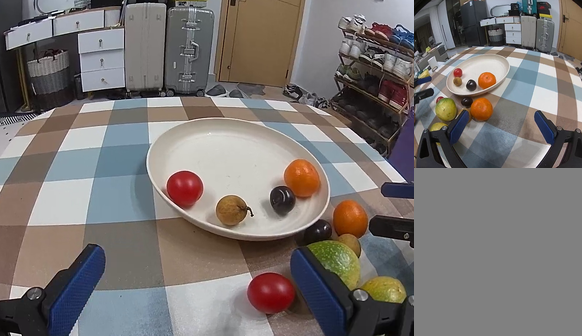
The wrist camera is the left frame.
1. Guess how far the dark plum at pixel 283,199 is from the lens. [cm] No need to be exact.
Approximately 22 cm.
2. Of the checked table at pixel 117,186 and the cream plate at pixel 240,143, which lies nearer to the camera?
The nearer one is the checked table.
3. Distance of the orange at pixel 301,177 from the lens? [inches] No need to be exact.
It's 9 in away.
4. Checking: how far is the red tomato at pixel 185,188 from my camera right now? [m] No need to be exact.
Roughly 0.21 m from the viewpoint.
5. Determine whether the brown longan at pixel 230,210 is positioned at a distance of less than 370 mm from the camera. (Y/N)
Y
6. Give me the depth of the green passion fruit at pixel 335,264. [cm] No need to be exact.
13 cm.
